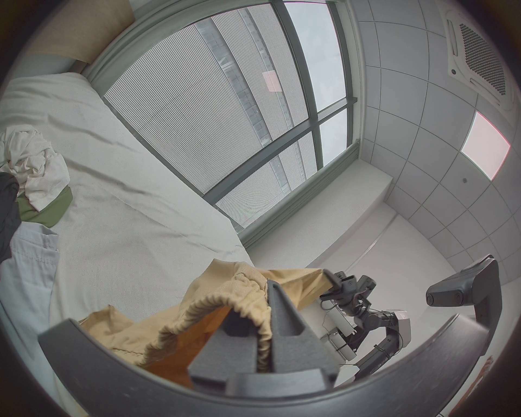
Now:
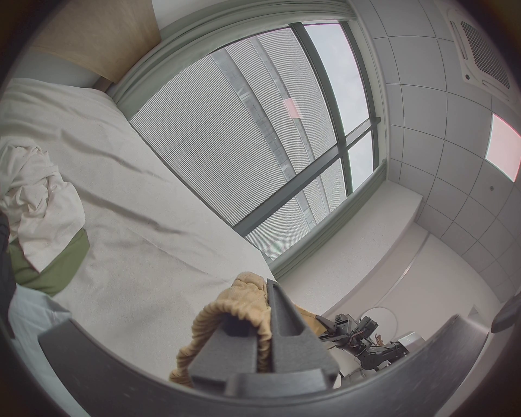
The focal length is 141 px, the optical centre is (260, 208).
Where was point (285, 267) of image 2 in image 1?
[255, 235]
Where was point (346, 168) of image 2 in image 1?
[317, 143]
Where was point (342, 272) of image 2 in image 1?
[308, 242]
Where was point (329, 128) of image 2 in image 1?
[301, 102]
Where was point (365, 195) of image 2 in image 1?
[335, 171]
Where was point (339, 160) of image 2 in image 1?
[308, 135]
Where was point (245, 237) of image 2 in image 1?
[215, 205]
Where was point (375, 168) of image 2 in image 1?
[348, 146]
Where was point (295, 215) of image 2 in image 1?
[263, 185]
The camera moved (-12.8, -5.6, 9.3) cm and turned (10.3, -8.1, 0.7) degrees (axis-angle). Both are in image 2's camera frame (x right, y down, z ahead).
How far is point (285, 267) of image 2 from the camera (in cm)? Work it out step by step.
Match in image 1: (255, 235)
Lens distortion: small
Corrected for the turn = (255, 235) rotated by (-10.3, 8.1, -0.7) degrees = (276, 263)
Parallax in x = 276 − 285 = -9 px, too small to triangulate
Depth by eye ≈ 184.3 cm
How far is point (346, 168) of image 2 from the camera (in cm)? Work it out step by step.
Match in image 1: (317, 143)
Lens distortion: too large to triangulate
Depth by eye ≈ 171.6 cm
